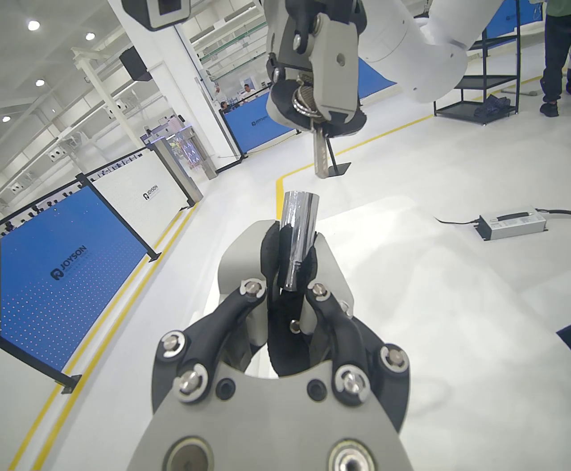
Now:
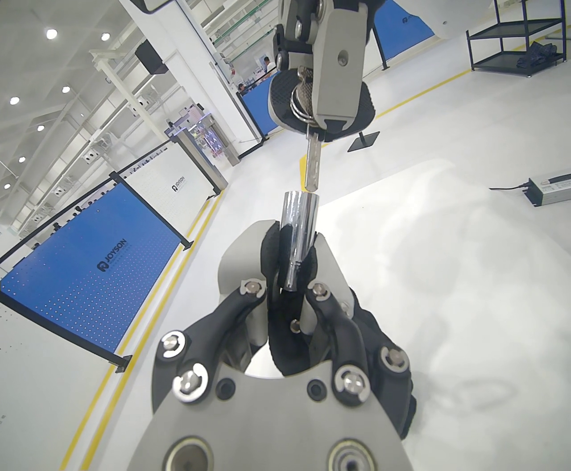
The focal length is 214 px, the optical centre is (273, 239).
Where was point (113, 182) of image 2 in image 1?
[79, 184]
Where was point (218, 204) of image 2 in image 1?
[191, 216]
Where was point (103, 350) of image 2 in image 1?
[49, 368]
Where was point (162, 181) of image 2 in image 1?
[133, 188]
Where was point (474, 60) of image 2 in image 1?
[437, 107]
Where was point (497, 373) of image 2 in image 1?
[450, 392]
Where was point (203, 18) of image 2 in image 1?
[192, 34]
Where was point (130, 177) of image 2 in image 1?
[99, 181]
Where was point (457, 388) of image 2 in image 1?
[416, 407]
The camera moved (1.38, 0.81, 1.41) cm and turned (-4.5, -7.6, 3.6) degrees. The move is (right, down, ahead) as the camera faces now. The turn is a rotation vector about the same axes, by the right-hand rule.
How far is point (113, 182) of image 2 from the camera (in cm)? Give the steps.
Same point in image 1: (79, 184)
Lens distortion: too large to triangulate
Depth by eye ≈ 223.0 cm
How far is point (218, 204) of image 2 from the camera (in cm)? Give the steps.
Same point in image 1: (191, 216)
Lens distortion: small
With the camera's turn undone = (191, 216) rotated by (4.5, 7.6, -3.6) degrees = (220, 204)
Parallax in x = 220 - 218 = 2 px, too small to triangulate
Depth by eye ≈ 353.7 cm
